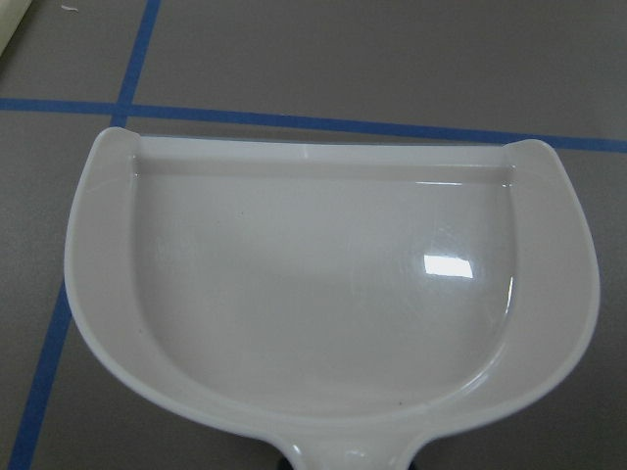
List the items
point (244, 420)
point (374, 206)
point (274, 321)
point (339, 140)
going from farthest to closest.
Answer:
point (339, 140) → point (374, 206) → point (274, 321) → point (244, 420)

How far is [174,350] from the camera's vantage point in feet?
0.726

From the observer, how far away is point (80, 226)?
218 mm

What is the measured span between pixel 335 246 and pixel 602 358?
156 mm

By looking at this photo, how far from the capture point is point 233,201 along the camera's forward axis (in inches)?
10.04

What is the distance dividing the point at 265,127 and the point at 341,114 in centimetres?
5.2

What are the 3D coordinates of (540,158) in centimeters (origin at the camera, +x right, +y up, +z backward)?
(13.0, 4.6, -26.2)

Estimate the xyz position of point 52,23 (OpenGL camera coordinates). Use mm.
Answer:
(-193, 158, -334)

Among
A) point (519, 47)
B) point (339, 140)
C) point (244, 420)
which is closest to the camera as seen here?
point (244, 420)

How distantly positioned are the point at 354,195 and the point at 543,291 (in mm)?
109

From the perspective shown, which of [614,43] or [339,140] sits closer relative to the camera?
[339,140]

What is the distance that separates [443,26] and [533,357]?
261mm

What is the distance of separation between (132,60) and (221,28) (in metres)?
0.069

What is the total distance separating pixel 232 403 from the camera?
8.27 inches

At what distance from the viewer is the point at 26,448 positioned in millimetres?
214

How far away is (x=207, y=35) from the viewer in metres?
0.336

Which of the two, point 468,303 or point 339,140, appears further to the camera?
point 339,140

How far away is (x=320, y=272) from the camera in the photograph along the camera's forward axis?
0.786 ft

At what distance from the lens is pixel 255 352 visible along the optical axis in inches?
8.80

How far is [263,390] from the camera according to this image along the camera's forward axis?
21.5cm

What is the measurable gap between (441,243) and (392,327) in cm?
5.5

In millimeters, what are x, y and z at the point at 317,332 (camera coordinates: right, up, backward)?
(2, -47, -228)

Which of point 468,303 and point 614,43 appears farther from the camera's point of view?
point 614,43
